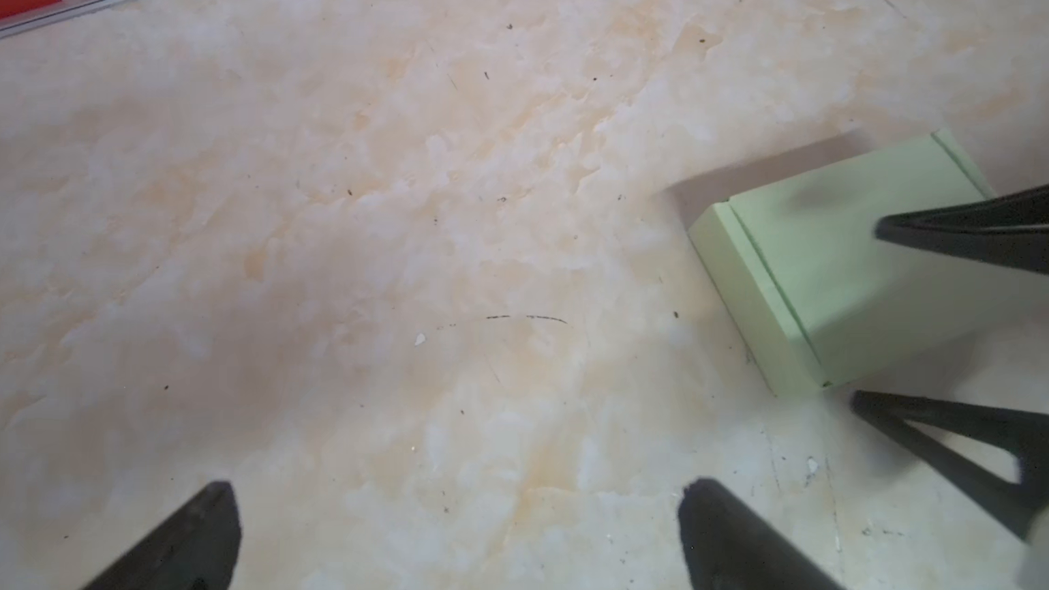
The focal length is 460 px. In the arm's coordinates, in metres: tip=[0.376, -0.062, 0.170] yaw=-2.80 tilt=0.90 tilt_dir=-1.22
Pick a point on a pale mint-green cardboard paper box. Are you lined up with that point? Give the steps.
Pale mint-green cardboard paper box: pixel (840, 303)
Where the gripper would land if lowered straight down: (462, 489)
Offset right in the picture ~ 0.197 m
Offset up in the picture ~ 0.079 m
Picture right, in the arm's axes = (cos(yaw), sin(yaw)) = (cos(-2.80), sin(-2.80)) = (-0.942, -0.335)
Picture up, in the arm's axes = (-sin(yaw), cos(yaw)) = (0.335, -0.942)
Move = offset right * picture right + offset up * picture up = 0.197 * (-0.942, -0.335) + 0.079 * (0.335, -0.942) = (-0.159, -0.140) m
Goal = tip + move = (0.376, -0.062) + (-0.159, -0.140) = (0.217, -0.202) m
Length of the move = sqrt((-0.159)**2 + (-0.140)**2) = 0.212 m
Lined up (within 0.02 m)? 0.212 >= 0.02, so no
